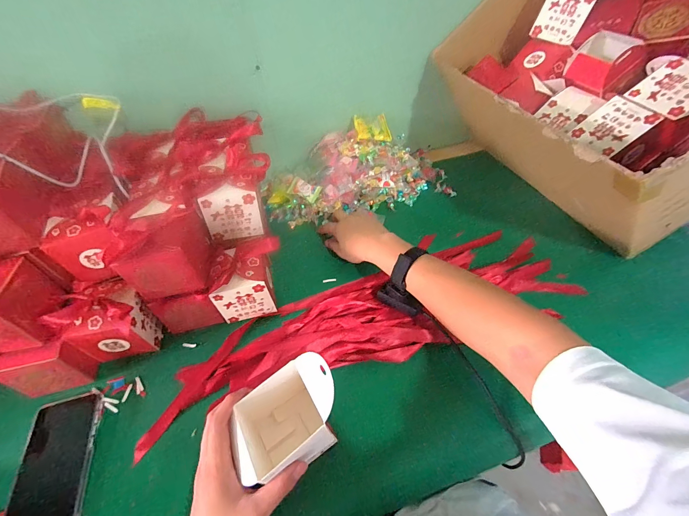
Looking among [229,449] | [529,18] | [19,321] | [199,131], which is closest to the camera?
[229,449]

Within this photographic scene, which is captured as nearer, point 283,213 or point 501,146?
point 283,213

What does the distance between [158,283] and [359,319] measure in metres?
0.284

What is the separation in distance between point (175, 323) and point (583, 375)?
505 mm

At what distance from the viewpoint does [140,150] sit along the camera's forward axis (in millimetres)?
524

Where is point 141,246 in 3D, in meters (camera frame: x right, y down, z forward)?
(-0.252, -0.014, 0.388)

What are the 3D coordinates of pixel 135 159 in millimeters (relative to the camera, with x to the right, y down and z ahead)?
(-340, -160, 509)

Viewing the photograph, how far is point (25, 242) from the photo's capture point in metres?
0.393

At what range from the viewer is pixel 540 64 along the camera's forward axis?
639 millimetres

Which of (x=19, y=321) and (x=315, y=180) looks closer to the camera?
(x=19, y=321)

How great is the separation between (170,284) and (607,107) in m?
0.738

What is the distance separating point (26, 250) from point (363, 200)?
543 mm

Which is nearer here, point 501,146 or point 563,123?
point 563,123

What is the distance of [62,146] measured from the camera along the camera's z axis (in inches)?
20.13

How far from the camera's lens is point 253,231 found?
1.679ft

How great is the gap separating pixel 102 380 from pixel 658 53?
1.042m

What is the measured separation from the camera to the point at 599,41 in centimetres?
54.9

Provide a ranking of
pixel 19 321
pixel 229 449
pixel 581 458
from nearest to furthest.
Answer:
pixel 581 458, pixel 229 449, pixel 19 321

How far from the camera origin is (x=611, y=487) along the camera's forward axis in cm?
24.7

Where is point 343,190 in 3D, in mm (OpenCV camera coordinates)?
(-2, -140, 656)

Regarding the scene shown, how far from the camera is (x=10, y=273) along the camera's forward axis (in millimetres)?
380

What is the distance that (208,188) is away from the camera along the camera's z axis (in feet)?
1.491

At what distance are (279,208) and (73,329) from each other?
1.323ft
